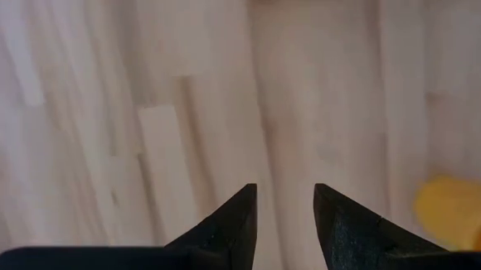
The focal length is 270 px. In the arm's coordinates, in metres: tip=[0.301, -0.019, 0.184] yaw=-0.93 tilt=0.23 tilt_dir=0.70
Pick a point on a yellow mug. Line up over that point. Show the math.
Yellow mug: pixel (473, 214)
Where the gripper would land: (277, 148)
Gap right in the image ≈ 0.165 m
Gap up in the image ≈ -0.048 m
Image right, in the arm's axes = (cos(yaw), sin(yaw)) = (cos(-0.93), sin(-0.93)) = (0.598, -0.802)
Image up, in the arm's axes = (-sin(yaw), cos(yaw)) = (0.802, 0.598)
Move = gap right · image right + gap up · image up = 0.165 · (0.598, -0.802) + (-0.048) · (0.802, 0.598) = (0.060, -0.161) m
Target = tip + move = (0.301, -0.019) + (0.060, -0.161) = (0.361, -0.180) m
Length of the move = √(0.060² + (-0.161)²) = 0.172 m
Lined up before the move (within 0.02 m)? 0.172 ≥ 0.02, so no
